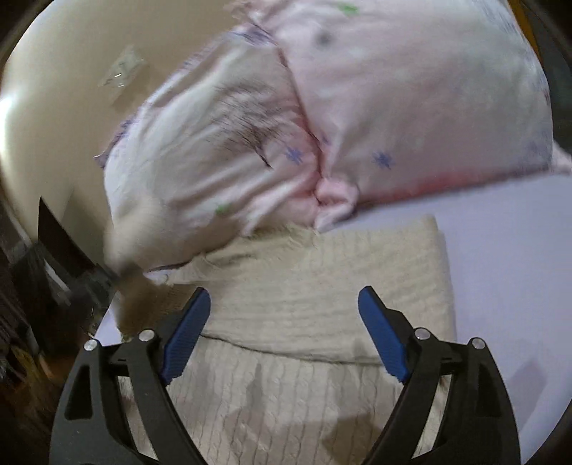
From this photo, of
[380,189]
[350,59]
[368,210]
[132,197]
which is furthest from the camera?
[132,197]

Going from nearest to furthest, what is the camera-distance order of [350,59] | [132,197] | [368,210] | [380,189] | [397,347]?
[397,347]
[350,59]
[380,189]
[368,210]
[132,197]

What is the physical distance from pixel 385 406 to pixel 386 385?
0.02m

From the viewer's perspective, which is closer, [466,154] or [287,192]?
[466,154]

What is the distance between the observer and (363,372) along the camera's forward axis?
0.497ft

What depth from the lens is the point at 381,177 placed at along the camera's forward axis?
0.25 meters

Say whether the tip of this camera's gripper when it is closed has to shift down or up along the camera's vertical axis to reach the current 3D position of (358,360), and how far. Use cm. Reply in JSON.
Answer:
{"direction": "down", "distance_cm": 7.2}

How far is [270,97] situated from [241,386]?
14.07 inches

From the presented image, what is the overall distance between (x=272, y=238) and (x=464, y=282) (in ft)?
0.84

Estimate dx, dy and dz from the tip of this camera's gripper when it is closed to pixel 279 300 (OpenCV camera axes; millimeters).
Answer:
(-8, 41, 125)

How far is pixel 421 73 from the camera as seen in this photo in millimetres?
149

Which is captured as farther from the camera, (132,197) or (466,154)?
(132,197)

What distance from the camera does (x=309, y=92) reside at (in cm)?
23.5

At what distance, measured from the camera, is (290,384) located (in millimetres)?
172

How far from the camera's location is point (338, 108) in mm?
220

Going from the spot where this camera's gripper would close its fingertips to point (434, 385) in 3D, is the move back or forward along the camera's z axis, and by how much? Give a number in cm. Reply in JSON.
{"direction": "back", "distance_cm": 8.4}

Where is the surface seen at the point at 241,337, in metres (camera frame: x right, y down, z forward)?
(-0.052, 0.121, 0.237)

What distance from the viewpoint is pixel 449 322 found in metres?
0.14

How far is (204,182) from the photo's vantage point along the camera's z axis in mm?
307

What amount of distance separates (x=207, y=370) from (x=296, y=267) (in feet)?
0.57

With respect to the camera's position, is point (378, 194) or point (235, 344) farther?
point (378, 194)

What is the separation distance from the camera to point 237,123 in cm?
26.8

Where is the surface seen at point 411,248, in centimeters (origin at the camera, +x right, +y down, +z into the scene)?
(14.0, 1.5, 21.5)

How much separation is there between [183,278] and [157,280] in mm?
112

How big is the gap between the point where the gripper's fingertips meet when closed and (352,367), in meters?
0.10

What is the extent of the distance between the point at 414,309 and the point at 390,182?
15.7cm

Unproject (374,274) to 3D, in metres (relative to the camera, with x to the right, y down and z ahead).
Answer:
(0.094, 0.041, 0.217)
